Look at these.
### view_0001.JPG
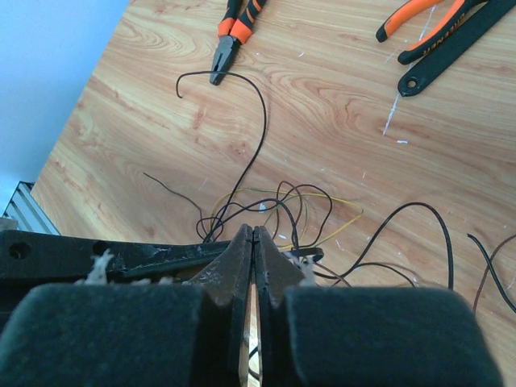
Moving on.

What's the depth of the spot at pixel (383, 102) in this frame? ~12.5 inches
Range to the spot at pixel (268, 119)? ~15.0 inches
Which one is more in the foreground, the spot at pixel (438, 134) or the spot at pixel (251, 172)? The spot at pixel (438, 134)
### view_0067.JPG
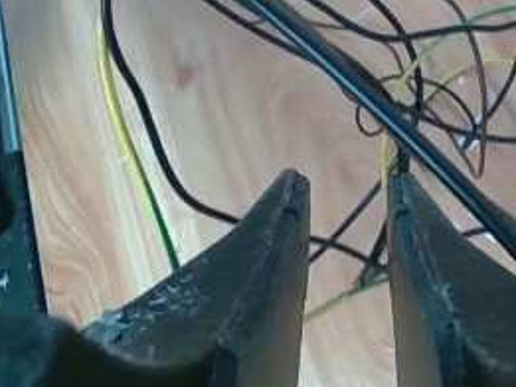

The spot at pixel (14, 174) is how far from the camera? ~18.8 inches
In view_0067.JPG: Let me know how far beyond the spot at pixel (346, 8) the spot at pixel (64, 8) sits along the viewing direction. ~5.5 inches
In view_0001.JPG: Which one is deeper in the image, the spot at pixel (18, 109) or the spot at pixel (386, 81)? The spot at pixel (18, 109)
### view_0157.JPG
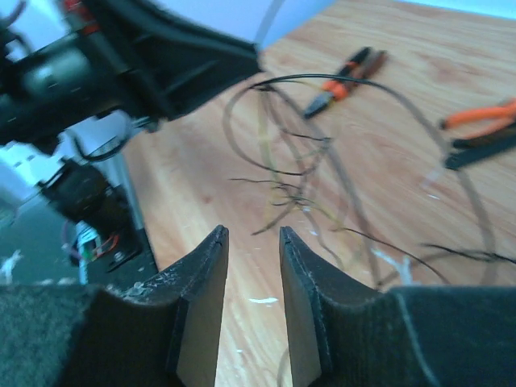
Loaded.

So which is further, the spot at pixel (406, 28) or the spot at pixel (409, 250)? The spot at pixel (406, 28)
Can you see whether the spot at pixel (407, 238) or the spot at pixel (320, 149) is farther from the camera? The spot at pixel (320, 149)
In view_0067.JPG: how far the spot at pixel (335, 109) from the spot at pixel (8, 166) ~8.8 inches
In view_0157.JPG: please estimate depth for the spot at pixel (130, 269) ~19.5 inches
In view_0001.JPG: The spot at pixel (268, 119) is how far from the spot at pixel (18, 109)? ~20.3 inches
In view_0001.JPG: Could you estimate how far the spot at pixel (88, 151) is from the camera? ~21.8 inches
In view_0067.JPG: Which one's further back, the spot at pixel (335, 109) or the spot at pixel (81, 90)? The spot at pixel (81, 90)
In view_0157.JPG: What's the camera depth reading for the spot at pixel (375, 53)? ~23.7 inches
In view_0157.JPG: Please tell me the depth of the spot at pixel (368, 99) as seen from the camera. ~20.9 inches
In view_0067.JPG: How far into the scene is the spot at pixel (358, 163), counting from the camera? ~13.4 inches
